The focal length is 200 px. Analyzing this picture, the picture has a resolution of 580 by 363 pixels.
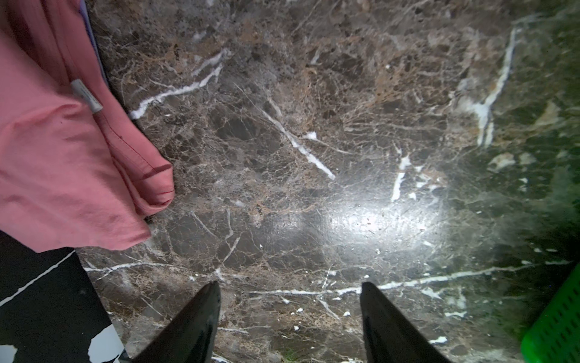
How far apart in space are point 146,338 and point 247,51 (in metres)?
0.431

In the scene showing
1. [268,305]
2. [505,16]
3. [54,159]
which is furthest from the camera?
[268,305]

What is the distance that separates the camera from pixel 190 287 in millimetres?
270

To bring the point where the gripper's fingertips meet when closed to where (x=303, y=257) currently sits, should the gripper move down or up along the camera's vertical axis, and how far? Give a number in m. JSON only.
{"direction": "down", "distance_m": 0.031}

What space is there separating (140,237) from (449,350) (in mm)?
338

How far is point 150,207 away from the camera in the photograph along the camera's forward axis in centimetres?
19.9

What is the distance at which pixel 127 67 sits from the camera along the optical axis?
0.186 metres

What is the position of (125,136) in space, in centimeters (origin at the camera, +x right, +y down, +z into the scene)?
(-15.5, -3.6, 19.8)

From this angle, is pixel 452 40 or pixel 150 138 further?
pixel 150 138

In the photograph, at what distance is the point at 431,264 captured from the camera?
0.627 ft

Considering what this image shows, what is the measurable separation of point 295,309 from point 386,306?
0.202 meters

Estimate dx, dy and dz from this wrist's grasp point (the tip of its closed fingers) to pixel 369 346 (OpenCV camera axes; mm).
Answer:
(35, 16, -10)

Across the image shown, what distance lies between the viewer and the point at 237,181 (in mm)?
203

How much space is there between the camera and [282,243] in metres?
0.217

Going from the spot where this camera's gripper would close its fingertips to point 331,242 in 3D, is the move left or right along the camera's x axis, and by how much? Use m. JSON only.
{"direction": "right", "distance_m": 0.047}

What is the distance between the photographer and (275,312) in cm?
25.4

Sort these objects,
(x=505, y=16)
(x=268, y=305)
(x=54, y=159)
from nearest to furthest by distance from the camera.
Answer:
1. (x=505, y=16)
2. (x=54, y=159)
3. (x=268, y=305)

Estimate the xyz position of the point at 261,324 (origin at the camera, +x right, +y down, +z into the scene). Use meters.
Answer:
(-0.031, 0.183, 0.267)

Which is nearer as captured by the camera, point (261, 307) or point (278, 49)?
point (278, 49)

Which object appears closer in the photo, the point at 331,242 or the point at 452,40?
the point at 452,40

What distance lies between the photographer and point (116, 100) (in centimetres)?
19.2

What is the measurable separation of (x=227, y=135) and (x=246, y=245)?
116mm

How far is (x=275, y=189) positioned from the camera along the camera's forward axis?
0.647 ft

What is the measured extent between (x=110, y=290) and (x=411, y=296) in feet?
1.349

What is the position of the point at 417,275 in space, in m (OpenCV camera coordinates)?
(0.129, 0.091, 0.198)

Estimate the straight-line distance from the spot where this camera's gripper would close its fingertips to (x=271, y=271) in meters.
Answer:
0.148

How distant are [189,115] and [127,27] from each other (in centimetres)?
8.2
